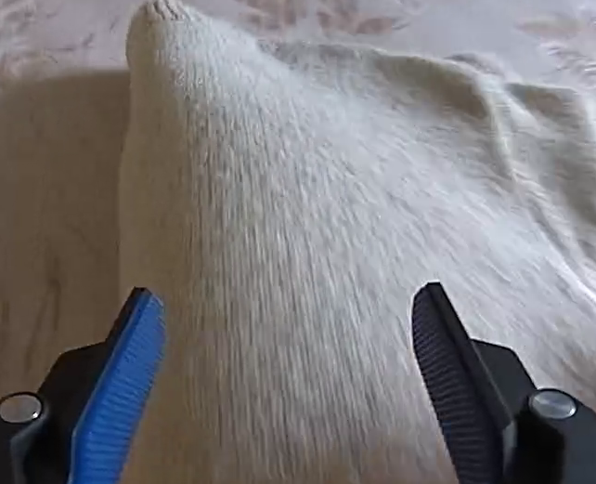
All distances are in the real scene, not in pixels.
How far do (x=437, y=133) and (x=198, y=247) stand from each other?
0.123 m

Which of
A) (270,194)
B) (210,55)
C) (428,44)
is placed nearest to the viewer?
(270,194)

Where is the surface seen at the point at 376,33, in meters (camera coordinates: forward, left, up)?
(0.352, -0.052, 0.134)

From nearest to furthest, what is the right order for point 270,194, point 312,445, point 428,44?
point 312,445 → point 270,194 → point 428,44

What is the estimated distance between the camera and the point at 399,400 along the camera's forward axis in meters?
0.170

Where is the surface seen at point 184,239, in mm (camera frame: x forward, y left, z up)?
(187, 37, 1)

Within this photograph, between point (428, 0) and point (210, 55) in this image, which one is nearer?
point (210, 55)

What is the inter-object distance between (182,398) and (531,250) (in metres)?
0.146

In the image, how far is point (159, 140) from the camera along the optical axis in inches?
8.21

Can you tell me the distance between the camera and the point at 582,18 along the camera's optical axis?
433 millimetres

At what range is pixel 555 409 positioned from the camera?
0.253 feet

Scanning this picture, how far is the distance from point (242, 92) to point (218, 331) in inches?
3.93

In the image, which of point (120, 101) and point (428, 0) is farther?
point (428, 0)

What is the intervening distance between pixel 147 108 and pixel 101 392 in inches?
6.17

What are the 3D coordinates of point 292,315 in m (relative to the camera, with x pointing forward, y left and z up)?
(0.177, 0.002, -0.023)

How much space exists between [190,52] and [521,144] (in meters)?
0.157

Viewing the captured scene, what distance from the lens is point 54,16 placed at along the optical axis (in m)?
0.296

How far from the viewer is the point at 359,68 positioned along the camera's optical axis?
0.850ft

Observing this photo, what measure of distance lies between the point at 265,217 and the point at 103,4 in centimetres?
20.7

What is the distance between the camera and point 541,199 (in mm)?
240

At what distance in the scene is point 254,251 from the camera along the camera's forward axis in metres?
0.185

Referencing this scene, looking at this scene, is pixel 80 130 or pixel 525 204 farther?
pixel 80 130

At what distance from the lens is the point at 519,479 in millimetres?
72
